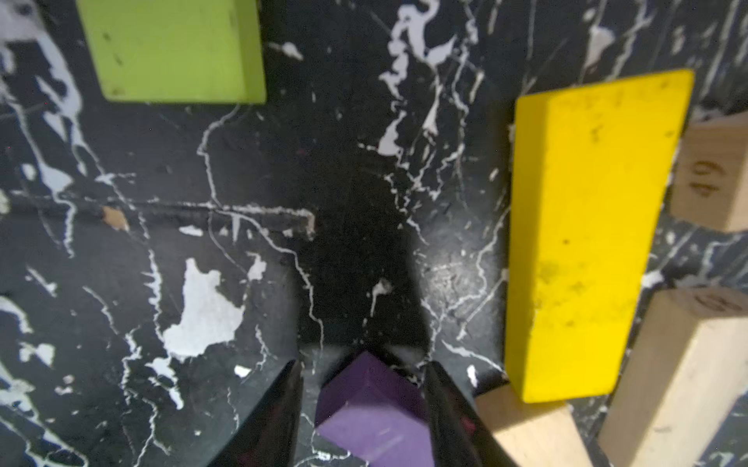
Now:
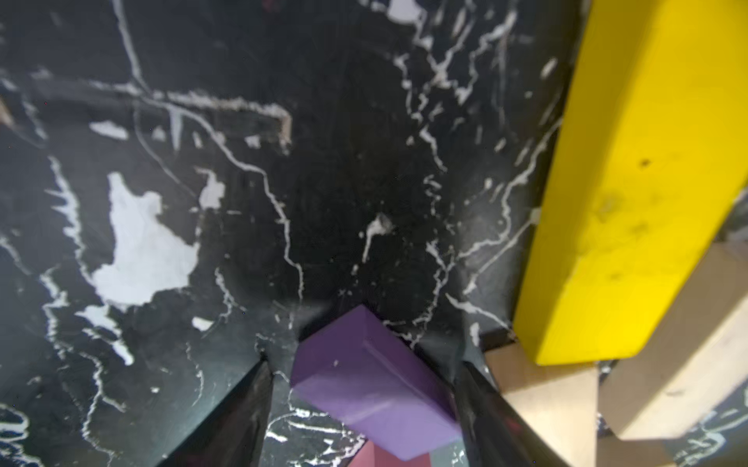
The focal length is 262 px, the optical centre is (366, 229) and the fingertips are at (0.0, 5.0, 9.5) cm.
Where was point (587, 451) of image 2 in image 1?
out of view
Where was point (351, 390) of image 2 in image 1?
[365, 429]
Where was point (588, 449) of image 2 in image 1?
out of view
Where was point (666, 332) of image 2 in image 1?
[643, 371]
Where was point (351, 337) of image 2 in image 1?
[364, 380]
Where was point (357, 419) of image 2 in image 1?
[376, 456]
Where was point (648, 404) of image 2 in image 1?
[641, 441]
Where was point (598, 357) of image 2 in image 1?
[579, 395]
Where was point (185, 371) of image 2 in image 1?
[224, 415]
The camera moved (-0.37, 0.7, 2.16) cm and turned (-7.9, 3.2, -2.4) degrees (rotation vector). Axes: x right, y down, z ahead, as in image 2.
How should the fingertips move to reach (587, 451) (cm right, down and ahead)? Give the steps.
In image 1: out of view, so can't triangulate
Depth by eye: about 9.9 cm
Right of the camera: about 8.4 cm
Down from the camera: about 7.9 cm
From the fingertips = (right, down, depth) - fingertips = (8.4, 7.9, 9.9) - (0.0, 5.0, 9.5) = (8.4, 2.9, 0.4) cm
Would the fingertips close on that exact spot? no
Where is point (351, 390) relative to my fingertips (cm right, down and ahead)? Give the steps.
In image 1: (365, 429)
Lens distortion: small, but non-square pixels can throw off triangulation
Depth by eye: about 8.0 cm
Right of the camera: about -0.5 cm
Down from the camera: about 4.6 cm
From the fingertips = (right, down, depth) - fingertips = (-0.5, 4.6, 8.0) - (0.0, 5.0, 9.5) = (-0.5, -0.4, -1.5) cm
Would the fingertips close on that exact spot? maybe
